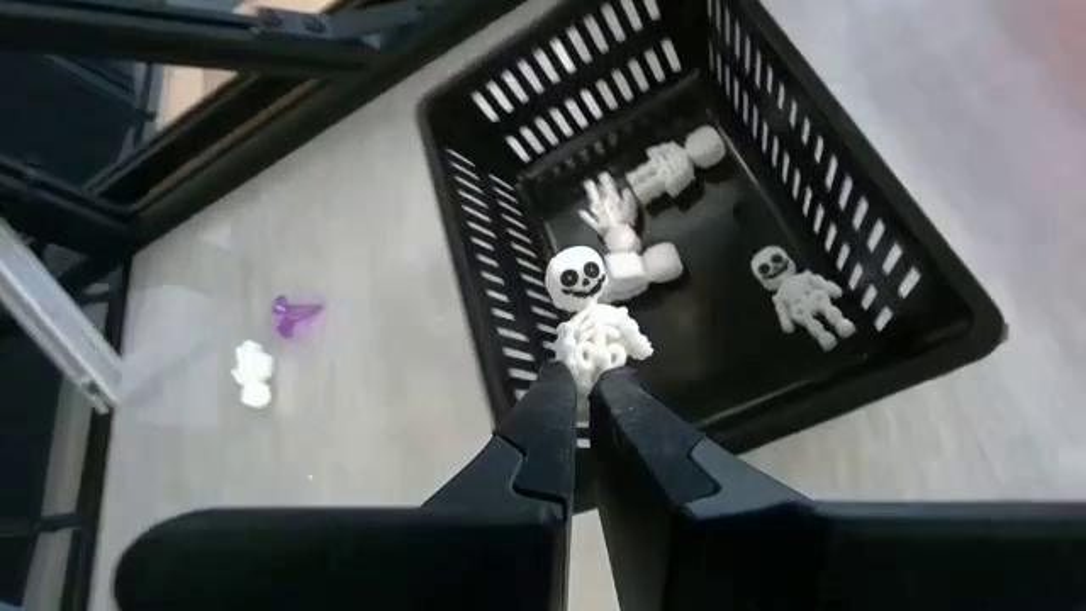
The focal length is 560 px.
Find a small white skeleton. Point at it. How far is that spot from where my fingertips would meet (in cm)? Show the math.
Where the fingertips would meet: at (591, 399), depth ≈ 10.9 cm
Small white skeleton: at (805, 294), depth ≈ 16.3 cm
Ahead = object depth − fingertip depth = 16.3 − 10.9 = 5.4 cm
Right of the fingertips ≈ 6.8 cm
Down from the fingertips ≈ -2.2 cm
Total distance = √(ahead² + right² + down²) = √(5.4² + 6.8² + (-2.2)²) = 9.0 cm
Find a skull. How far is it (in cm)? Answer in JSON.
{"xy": [771, 263], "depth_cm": 17.0}
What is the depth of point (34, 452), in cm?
33.9
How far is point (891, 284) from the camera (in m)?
0.13
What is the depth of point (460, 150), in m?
0.21
